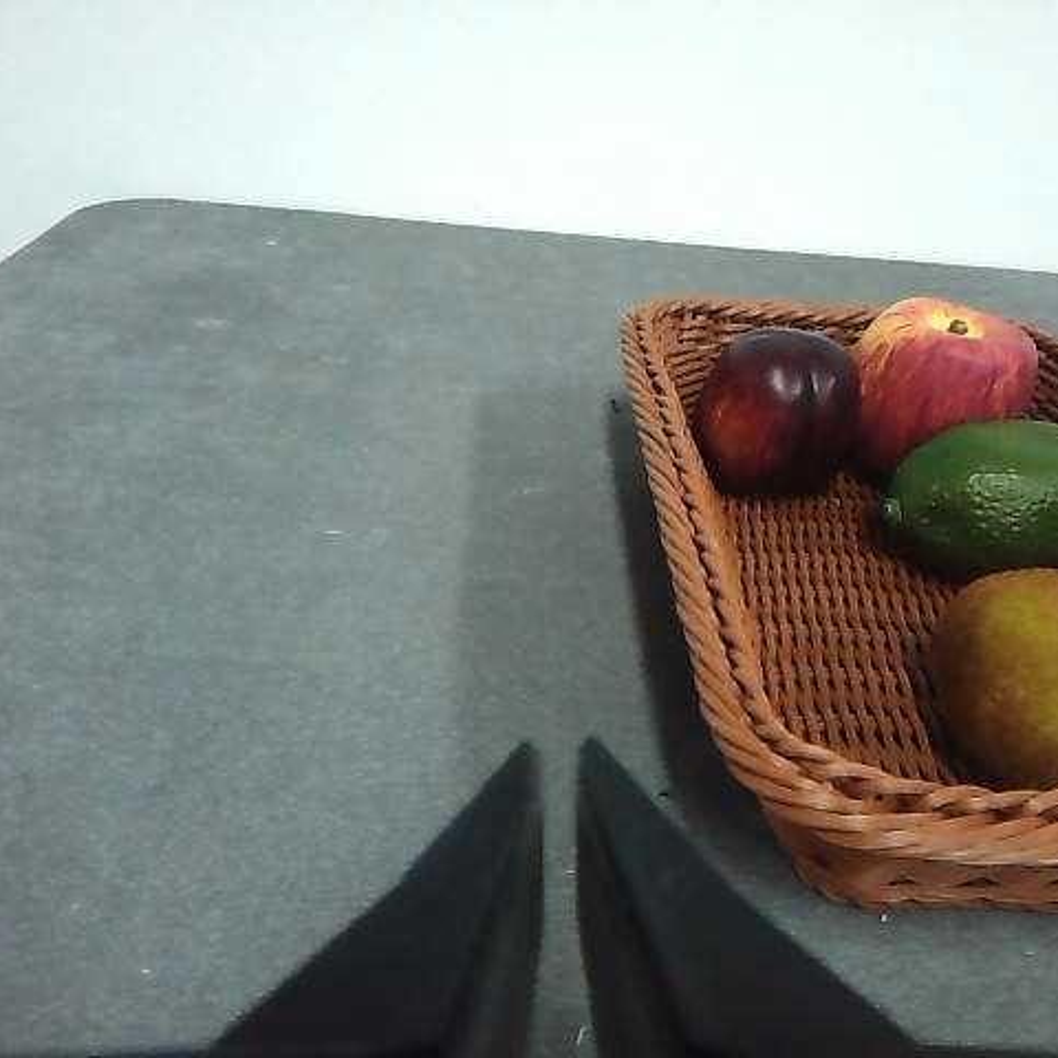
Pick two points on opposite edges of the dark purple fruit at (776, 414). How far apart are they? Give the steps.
True size ≈ 6.3 cm
Opposite edges: (776, 329), (776, 494)
Size in the image = 494 - 329 = 165 px
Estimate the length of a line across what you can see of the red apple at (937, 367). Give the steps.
True size ≈ 6.4 cm
Opposite edges: (862, 401), (1021, 331)
Size in the image = √((1021 - 862)² + (401 - 331)²) = 174 px
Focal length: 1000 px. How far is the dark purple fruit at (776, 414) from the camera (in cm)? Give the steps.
Depth = focal length × true size / size in the image = 1000 × 6.3 / 165 = 38.2 cm
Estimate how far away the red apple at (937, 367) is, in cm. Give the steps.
Depth = focal length × true size / size in the image = 1000 × 6.4 / 174 = 36.8 cm
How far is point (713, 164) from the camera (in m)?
0.68
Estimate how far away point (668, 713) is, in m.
0.30
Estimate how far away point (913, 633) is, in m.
0.33
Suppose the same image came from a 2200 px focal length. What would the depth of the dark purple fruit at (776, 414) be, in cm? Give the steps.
Depth = focal length × true size / size in the image = 2200 × 6.3 / 165 = 84.0 cm
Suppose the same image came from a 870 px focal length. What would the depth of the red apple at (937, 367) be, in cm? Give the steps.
Depth = focal length × true size / size in the image = 870 × 6.4 / 174 = 32.0 cm
